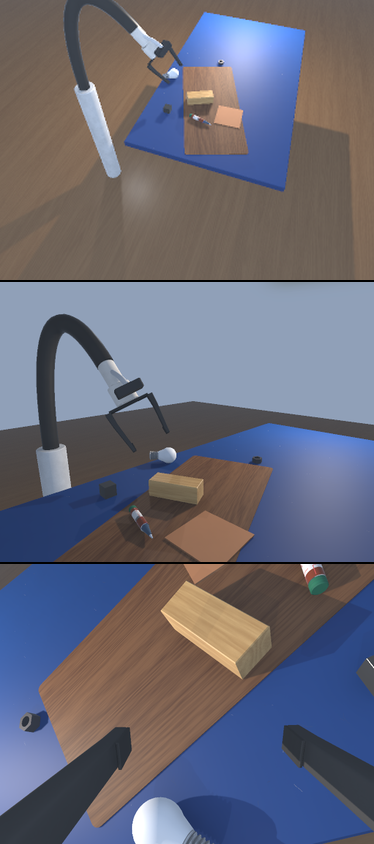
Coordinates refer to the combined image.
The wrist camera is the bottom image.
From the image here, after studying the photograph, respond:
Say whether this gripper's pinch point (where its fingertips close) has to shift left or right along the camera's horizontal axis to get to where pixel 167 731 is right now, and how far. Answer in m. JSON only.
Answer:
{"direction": "left", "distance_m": 0.033}

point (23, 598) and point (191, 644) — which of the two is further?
point (23, 598)

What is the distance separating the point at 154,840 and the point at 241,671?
0.542 ft

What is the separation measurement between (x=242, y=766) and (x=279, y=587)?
0.195m

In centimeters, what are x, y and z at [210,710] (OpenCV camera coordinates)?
(2.5, 0.6, 23.4)

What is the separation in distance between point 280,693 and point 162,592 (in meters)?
0.214

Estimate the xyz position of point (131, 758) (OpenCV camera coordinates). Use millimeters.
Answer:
(-64, 63, 256)

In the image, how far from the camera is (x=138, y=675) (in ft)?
0.936

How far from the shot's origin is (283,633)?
8.90 inches

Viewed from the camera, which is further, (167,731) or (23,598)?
(23,598)

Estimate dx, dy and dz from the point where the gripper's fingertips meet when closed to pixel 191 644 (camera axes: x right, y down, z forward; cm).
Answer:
(-0.6, -9.1, 13.6)

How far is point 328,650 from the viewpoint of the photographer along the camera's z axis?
0.206 meters

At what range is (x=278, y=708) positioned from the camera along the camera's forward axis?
0.687 feet

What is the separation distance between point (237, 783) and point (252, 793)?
0.015 meters

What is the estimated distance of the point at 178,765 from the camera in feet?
0.763

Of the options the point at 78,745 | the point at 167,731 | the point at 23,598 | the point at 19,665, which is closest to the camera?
the point at 167,731

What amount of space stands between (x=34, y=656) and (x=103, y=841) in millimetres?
329

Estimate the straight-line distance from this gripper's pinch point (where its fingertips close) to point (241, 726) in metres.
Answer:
0.097

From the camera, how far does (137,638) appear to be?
304mm

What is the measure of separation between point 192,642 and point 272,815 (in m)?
0.197

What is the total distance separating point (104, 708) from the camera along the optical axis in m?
0.292

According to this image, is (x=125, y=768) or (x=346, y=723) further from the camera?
(x=125, y=768)

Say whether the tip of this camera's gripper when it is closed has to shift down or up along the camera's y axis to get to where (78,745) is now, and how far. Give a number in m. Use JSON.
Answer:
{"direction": "down", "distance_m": 0.034}

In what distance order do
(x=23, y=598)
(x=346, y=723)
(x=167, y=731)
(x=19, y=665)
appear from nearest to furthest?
1. (x=346, y=723)
2. (x=167, y=731)
3. (x=19, y=665)
4. (x=23, y=598)

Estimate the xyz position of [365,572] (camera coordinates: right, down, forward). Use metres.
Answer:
(0.169, -0.125, 0.211)

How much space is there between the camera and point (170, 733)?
0.245m

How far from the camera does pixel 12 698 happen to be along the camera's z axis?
38.4 cm
